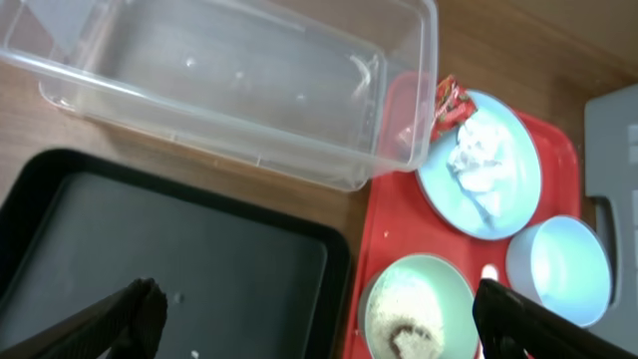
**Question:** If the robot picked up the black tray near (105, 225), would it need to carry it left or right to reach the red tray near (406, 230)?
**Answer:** Right.

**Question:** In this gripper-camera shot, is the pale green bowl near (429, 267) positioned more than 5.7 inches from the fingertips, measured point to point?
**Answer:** Yep.

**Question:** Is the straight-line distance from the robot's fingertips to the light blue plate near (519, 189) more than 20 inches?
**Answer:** Nope.

